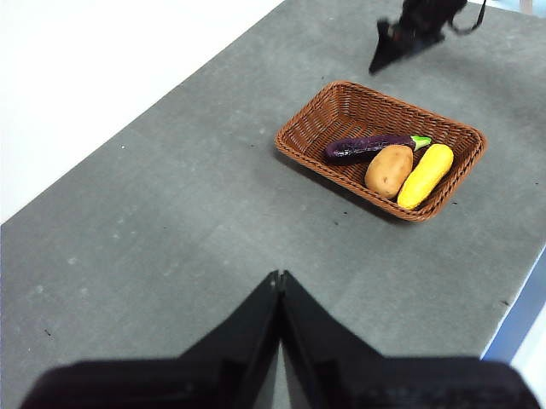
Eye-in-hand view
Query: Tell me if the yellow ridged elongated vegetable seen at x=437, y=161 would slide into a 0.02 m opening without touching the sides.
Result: no
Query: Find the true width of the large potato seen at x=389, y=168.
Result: Somewhere near 0.055 m.
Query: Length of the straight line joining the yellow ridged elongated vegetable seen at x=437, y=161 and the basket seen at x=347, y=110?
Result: It comes to 0.222 m.
